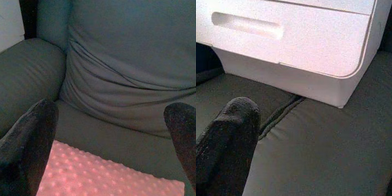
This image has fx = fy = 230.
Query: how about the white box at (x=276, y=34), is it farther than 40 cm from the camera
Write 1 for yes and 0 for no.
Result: 0
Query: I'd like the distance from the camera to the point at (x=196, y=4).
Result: 35.6 cm.
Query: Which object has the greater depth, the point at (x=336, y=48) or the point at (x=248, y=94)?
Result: The point at (x=248, y=94).
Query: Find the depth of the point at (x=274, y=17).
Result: 30.5 cm.
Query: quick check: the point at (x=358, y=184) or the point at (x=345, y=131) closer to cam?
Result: The point at (x=358, y=184).
